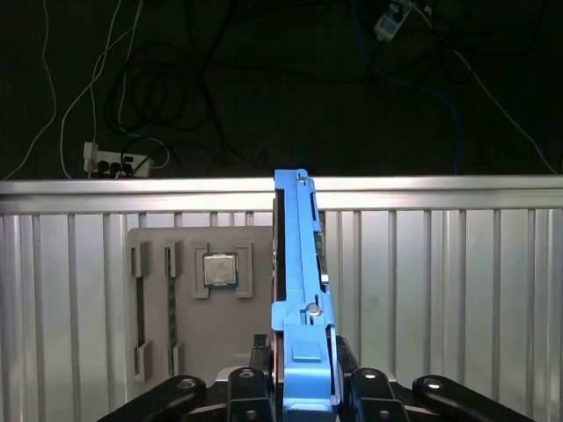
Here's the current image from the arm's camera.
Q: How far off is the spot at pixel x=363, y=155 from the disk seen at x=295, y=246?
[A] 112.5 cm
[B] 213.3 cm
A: A
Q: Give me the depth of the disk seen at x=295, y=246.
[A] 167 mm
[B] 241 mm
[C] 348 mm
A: A
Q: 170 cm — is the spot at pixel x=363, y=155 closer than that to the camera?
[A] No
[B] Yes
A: B
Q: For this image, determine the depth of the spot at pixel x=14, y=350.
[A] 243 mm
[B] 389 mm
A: B
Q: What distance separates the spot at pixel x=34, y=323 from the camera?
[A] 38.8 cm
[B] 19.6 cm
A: A
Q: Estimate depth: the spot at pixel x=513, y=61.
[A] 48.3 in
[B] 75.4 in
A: A
